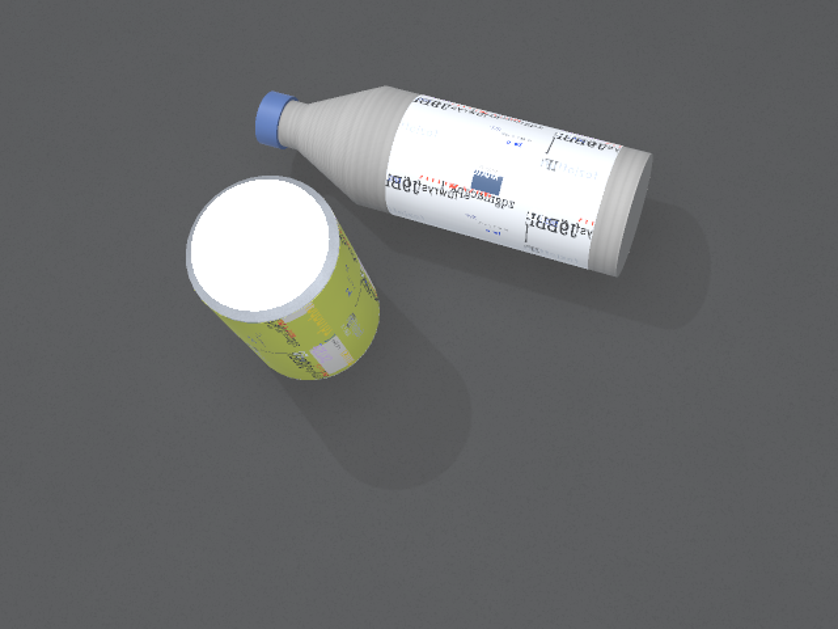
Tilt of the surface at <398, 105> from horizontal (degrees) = 24
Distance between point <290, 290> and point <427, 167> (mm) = 110
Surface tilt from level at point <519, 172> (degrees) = 12
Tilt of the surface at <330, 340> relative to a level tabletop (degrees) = 90
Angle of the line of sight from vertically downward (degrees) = 21
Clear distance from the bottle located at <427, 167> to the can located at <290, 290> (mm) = 24
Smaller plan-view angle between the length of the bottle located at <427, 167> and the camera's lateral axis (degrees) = 20
